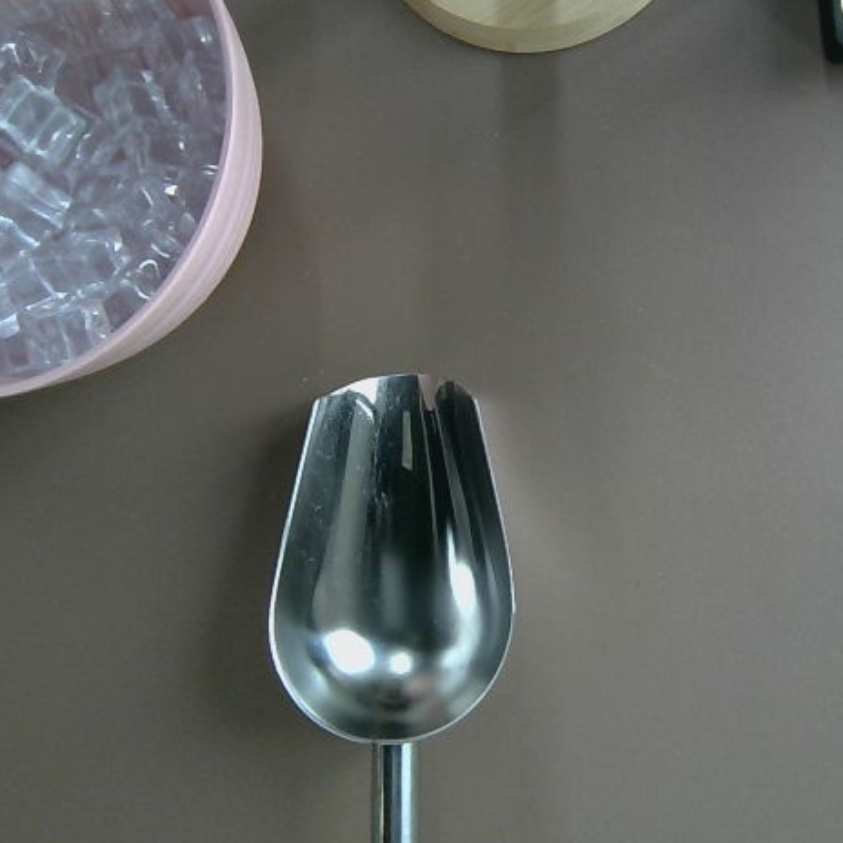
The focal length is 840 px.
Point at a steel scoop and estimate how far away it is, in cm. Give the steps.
Pixel: (395, 551)
Endpoints: (371, 748), (428, 378)
Size in pixels = √((428 - 371)² + (748 - 378)²) = 374 px
Real size ≈ 15.1 cm
Depth = focal length · real size / size in pixels = 840 · 15.1 / 374 = 33.9 cm
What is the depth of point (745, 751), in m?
0.36
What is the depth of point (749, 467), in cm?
36.2
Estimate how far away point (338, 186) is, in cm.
38.0
